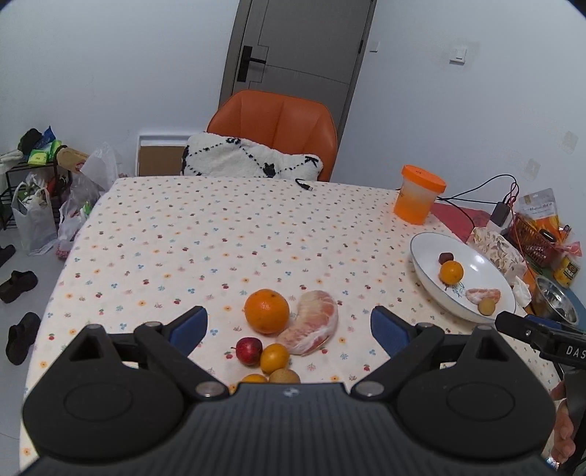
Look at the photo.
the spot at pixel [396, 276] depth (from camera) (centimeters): 36.9
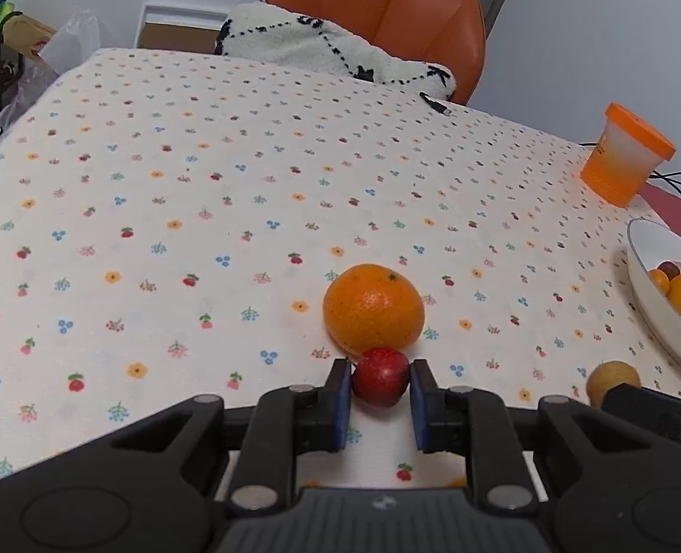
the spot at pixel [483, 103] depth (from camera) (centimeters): 162.0
